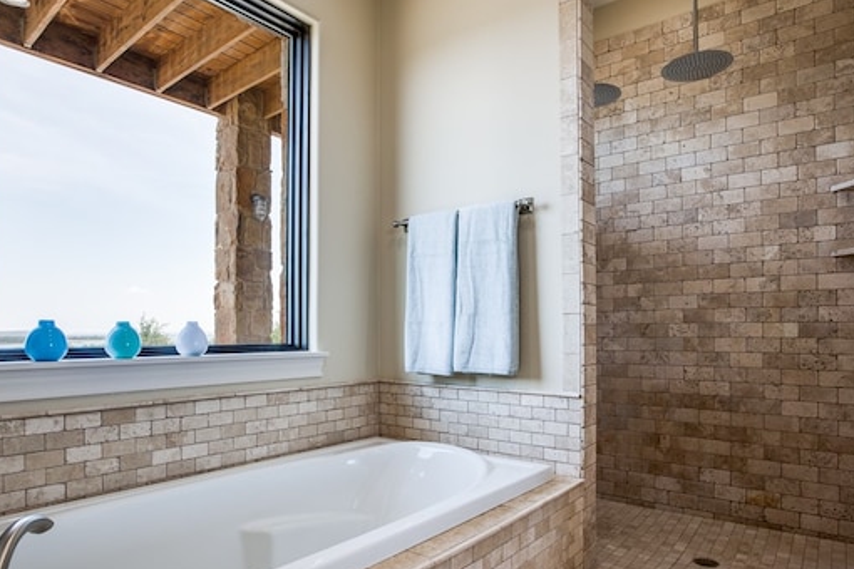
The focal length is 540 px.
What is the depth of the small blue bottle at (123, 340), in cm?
191.7
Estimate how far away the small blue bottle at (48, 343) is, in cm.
174.8
